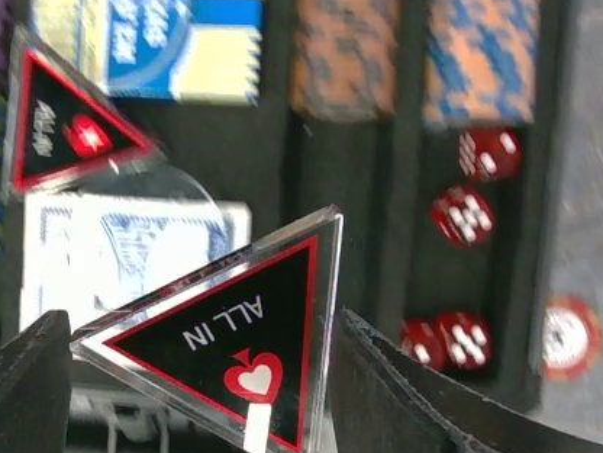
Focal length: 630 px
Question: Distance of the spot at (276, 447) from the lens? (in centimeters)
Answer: About 15.7 centimeters

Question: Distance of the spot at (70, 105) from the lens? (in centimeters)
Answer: About 23.2 centimeters

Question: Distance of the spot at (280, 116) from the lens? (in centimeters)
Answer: About 25.0 centimeters

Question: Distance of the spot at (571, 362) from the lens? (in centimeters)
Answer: About 31.5 centimeters

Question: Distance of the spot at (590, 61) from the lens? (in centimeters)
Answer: About 31.1 centimeters

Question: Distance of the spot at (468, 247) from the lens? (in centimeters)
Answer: About 28.0 centimeters

